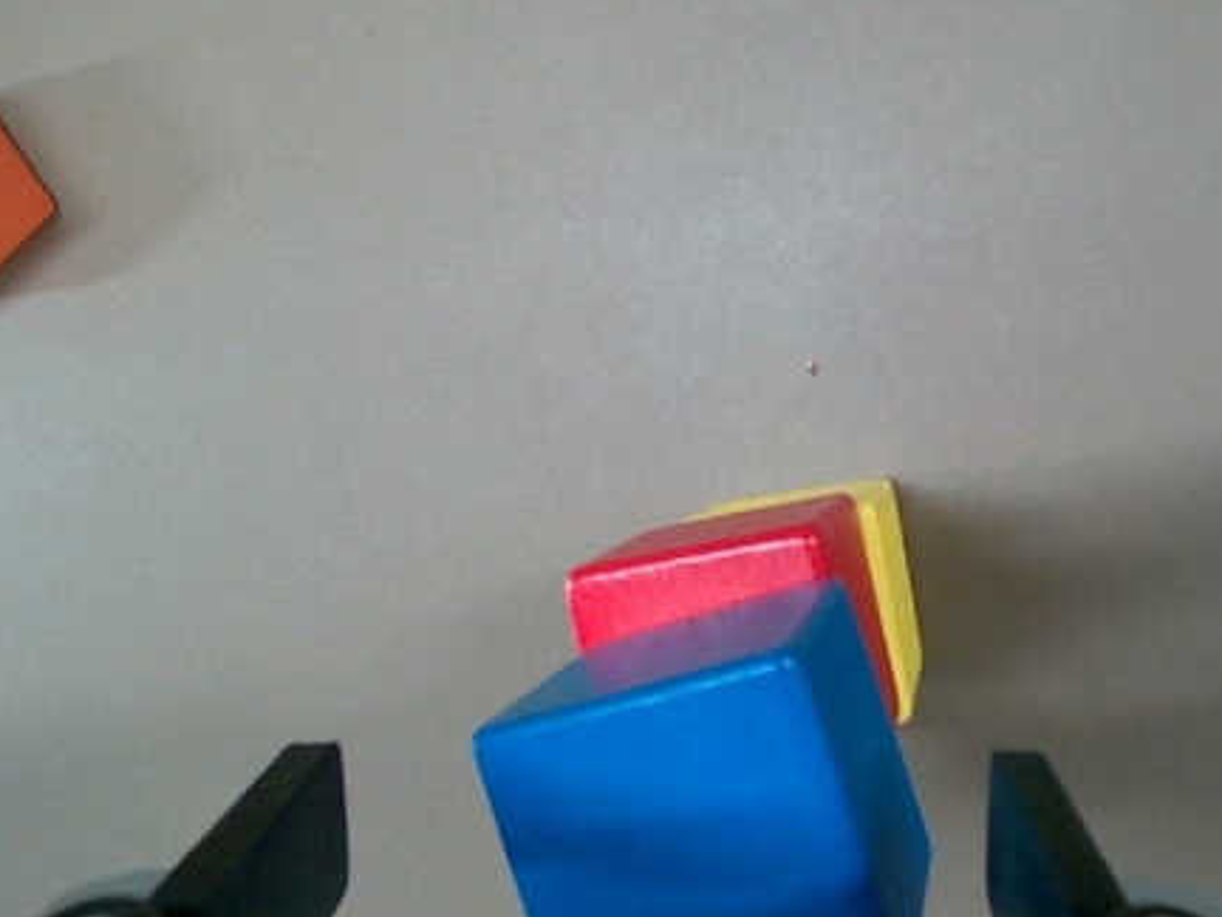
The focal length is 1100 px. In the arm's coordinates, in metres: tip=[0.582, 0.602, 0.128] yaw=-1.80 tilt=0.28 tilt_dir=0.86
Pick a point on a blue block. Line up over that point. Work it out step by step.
Blue block: at (702, 856)
Going straight down, the gripper lands at: (679, 779)
Offset right in the image: about 0.008 m
Offset up in the image: about -0.004 m
Image right, in the arm's axes = (cos(yaw), sin(yaw)) = (cos(-1.80), sin(-1.80)) = (-0.227, -0.974)
Image up, in the arm's axes = (-sin(yaw), cos(yaw)) = (0.974, -0.227)
Move = offset right * image right + offset up * image up = 0.008 * (-0.227, -0.974) + (-0.004) * (0.974, -0.227) = (-0.006, -0.007) m
New position = tip + move = (0.582, 0.602) + (-0.006, -0.007) = (0.576, 0.595) m
Distance to move = sqrt((-0.006)^2 + (-0.007)^2) = 0.009 m
Already lined up (within 0.02 m)? 0.009 < 0.02, so yes
